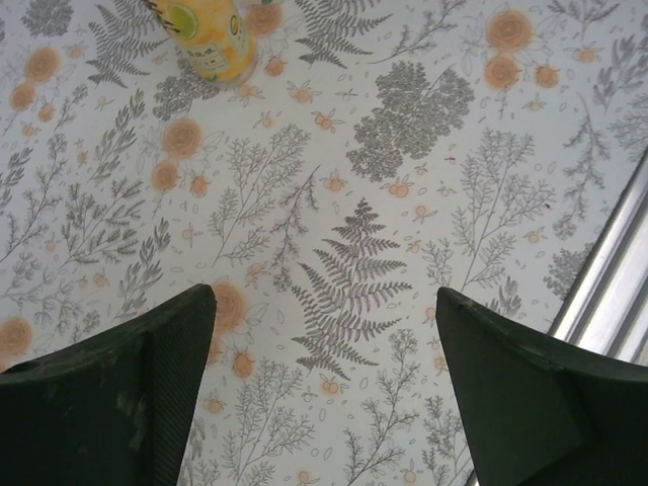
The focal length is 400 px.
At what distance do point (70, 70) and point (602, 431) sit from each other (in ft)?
1.740

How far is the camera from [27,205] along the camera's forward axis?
0.413m

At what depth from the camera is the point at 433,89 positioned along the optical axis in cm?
36.5

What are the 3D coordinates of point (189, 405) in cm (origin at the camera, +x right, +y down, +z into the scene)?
(-3.8, 4.8, 11.6)

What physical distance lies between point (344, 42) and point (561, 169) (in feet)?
0.759

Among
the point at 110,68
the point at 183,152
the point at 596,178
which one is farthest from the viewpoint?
the point at 110,68

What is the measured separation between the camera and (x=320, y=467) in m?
0.337

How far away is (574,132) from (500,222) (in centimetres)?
10.2

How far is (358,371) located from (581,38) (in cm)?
35.5

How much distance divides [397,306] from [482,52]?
0.246 m

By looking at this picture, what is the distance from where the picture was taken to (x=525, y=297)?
0.330 metres

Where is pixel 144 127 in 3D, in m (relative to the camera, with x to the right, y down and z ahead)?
(-0.180, -0.120, 0.404)

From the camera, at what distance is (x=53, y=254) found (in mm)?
401

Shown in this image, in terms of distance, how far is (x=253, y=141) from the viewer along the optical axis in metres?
0.384

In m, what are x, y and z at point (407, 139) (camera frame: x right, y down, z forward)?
(0.080, -0.096, 0.362)

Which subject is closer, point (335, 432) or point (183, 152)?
point (335, 432)

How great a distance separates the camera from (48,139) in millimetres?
420

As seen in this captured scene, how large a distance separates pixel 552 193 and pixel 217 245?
30.3cm

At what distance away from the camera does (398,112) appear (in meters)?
0.367

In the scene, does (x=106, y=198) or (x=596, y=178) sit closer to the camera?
(x=596, y=178)

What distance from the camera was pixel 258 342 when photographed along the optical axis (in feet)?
1.175

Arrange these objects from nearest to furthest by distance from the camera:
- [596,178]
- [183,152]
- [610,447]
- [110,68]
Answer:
1. [610,447]
2. [596,178]
3. [183,152]
4. [110,68]

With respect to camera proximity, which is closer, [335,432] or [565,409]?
[565,409]
